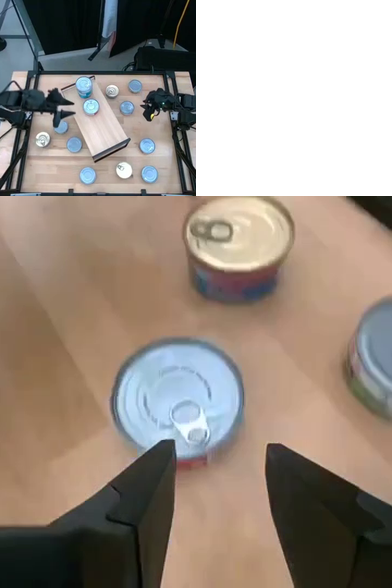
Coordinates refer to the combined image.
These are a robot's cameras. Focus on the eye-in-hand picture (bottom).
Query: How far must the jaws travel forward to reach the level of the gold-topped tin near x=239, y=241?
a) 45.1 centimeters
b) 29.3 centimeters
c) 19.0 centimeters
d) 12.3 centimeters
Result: c
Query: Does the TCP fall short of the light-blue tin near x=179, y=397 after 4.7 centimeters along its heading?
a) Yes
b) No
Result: a
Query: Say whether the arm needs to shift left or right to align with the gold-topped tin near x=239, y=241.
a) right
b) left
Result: a
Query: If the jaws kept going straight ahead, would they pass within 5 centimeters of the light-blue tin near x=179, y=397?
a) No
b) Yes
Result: b
